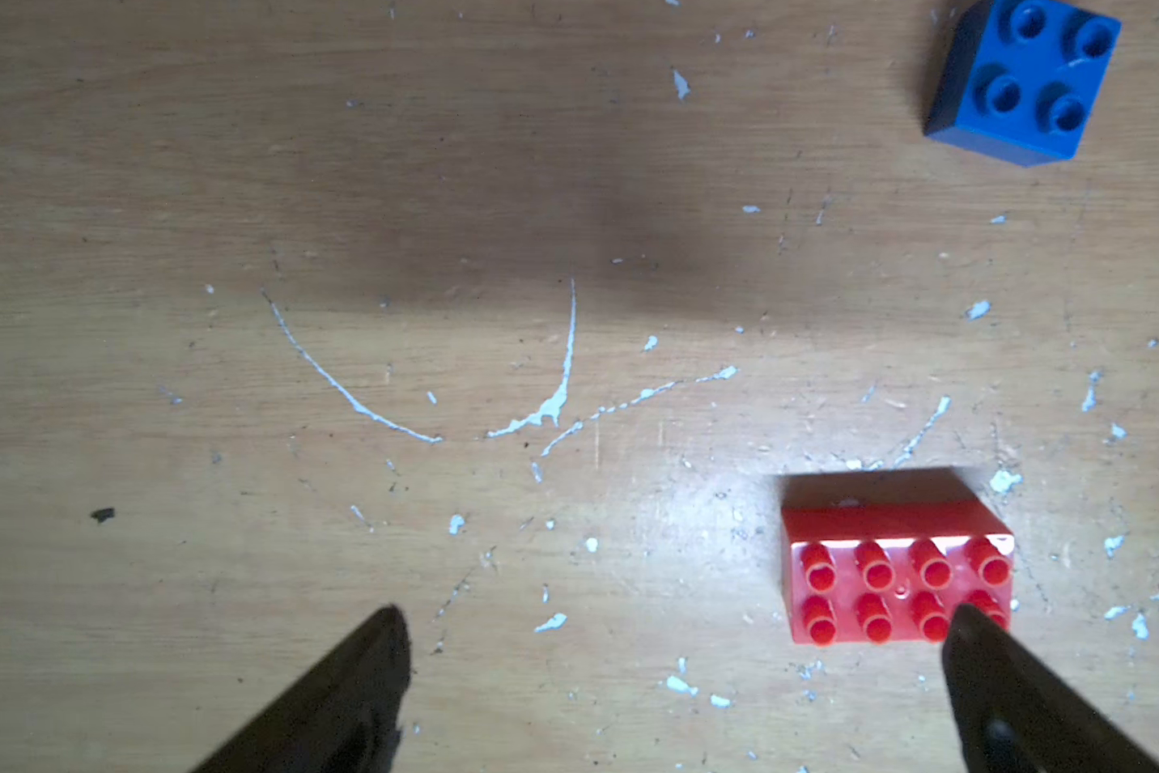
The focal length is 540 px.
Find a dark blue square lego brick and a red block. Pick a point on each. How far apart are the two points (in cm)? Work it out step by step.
Dark blue square lego brick: at (1031, 49), depth ≈ 13.4 cm
Red block: at (885, 566), depth ≈ 15.4 cm
Offset in the image plane ≈ 13.0 cm
Depth offset = 15.4 − 13.4 = 2.0 cm
Straight-line distance = √(offset in the image plane² + depth offset²) = √(13.0² + 2.0²) = 13.2 cm
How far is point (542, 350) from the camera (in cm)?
17.1
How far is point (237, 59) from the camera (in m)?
0.16
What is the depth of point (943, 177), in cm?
15.8
